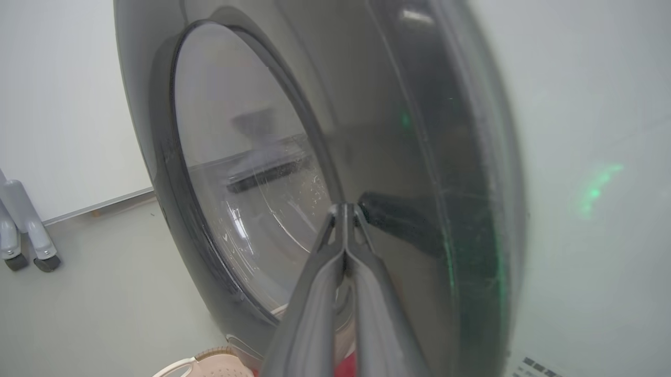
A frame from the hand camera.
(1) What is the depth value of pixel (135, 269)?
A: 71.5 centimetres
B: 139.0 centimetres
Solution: A
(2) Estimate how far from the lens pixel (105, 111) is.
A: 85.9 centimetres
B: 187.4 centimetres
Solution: A
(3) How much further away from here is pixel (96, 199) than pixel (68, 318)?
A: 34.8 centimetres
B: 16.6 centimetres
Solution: A
